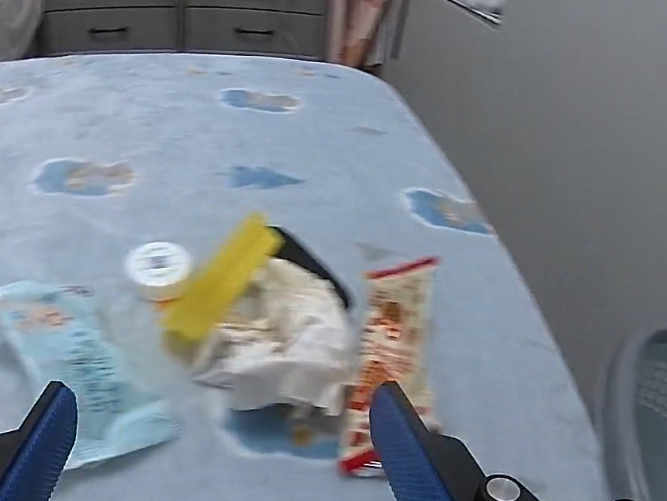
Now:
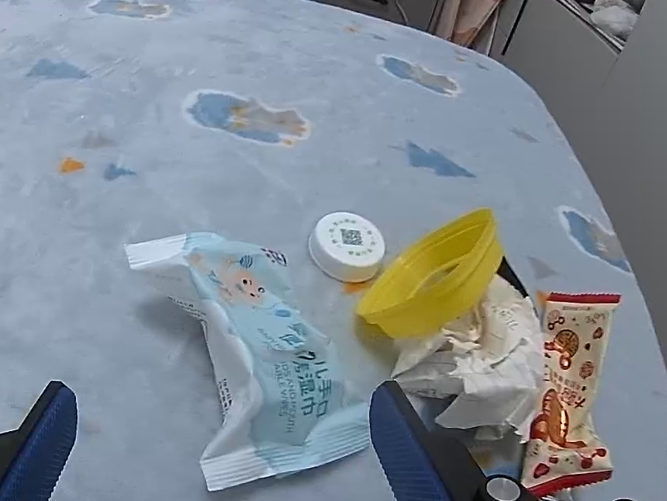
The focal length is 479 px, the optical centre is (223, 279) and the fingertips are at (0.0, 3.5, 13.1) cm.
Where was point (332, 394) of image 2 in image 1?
[122, 393]
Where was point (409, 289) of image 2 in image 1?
[188, 296]
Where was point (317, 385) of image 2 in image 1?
[101, 386]
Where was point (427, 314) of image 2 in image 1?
[198, 313]
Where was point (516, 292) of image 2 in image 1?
[313, 277]
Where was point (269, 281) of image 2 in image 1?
[73, 311]
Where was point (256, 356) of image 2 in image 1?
[44, 369]
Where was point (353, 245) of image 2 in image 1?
[157, 268]
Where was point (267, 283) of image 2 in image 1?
[73, 312]
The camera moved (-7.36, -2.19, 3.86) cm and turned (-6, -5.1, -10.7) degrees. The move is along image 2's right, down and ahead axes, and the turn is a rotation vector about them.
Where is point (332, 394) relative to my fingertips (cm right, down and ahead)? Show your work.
Match in image 1: (122, 393)
Lens distortion: small
With the camera's turn undone = (122, 393) rotated by (6, 5.1, 10.7) degrees = (153, 324)
Shift in x = 153 − 332 = -179 px
Pixels from centre = 153 − 223 = -70 px
Depth = (focal length × move right − pixels from centre × move ahead) / shift = (479 × (-7.36) − (-70) × 3.86) / (-179) = (-3525.44 − (-270.2)) / (-179) = -3255.24 / (-179) = 18.2 cm
Right of the camera ≈ 4.3 cm
Down from the camera ≈ 4.5 cm
Offset = (right, down, depth) − fingertips = (4.3, 4.5, 18.2) − (0.0, 3.5, 13.1) = (4.3, 1.0, 5.1) cm
Is that point where the fingertips would close? no
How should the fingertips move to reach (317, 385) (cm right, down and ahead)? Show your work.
Match in image 1: (101, 386)
Lens distortion: small
With the camera's turn undone = (101, 386) rotated by (6, 5.1, 10.7) degrees = (134, 313)
Shift in x = 134 − 317 = -183 px
Pixels from centre = 134 − 223 = -89 px
Depth = (focal length × move right − pixels from centre × move ahead) / shift = (479 × (-7.36) − (-89) × 3.86) / (-183) = (-3525.44 − (-343.54)) / (-183) = -3181.9 / (-183) = 17.4 cm
Right of the camera ≈ 3.5 cm
Down from the camera ≈ 4.0 cm
Offset = (right, down, depth) − fingertips = (3.5, 4.0, 17.4) − (0.0, 3.5, 13.1) = (3.5, 0.5, 4.3) cm
Is that point where the fingertips would close? no
